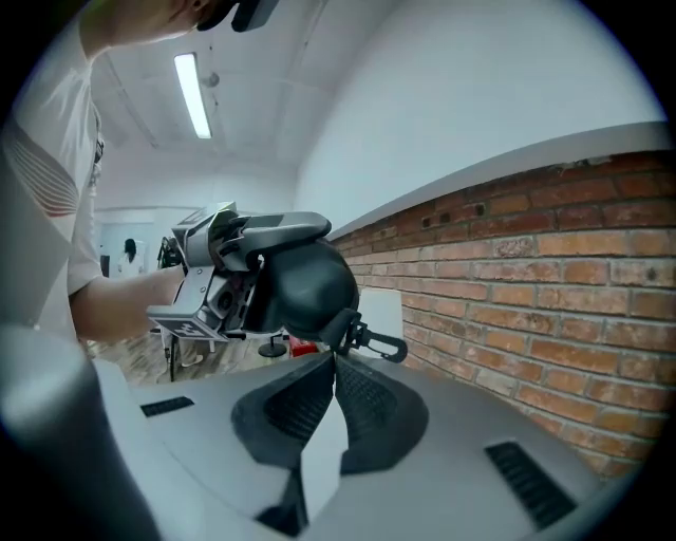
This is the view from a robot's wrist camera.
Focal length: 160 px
**Estimate depth: the case at (307, 287). Measure in metres. No need to be exact.**
Somewhere near 0.12 m.

**What depth does the camera see the spot at (242, 169) at (metres)? No need to be exact.**
2.21 m or so.

**What depth does the camera see the spot at (383, 281) at (metres)? No need to be exact.**
I'd estimate 0.72 m.

**Which is farther away in this picture, the spot at (259, 153) or the spot at (322, 284)?**
The spot at (259, 153) is more distant.

**Which of the two, the spot at (419, 153) or the spot at (392, 246), is further from the camera?**
That's the spot at (392, 246).

**Need depth of the spot at (204, 170) from the camera. Measure in metres. No need to be exact.**
Roughly 1.95 m.

